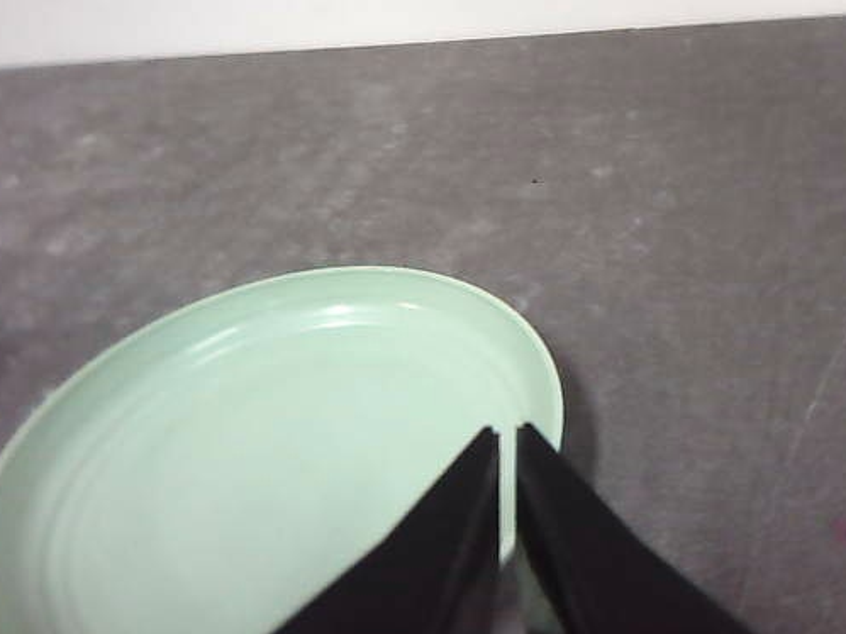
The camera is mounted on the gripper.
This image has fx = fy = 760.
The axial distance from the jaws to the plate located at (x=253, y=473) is 13 centimeters.
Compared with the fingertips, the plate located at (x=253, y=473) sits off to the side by 9 centimeters to the left.
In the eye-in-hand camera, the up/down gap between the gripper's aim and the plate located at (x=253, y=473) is 10 centimeters down.
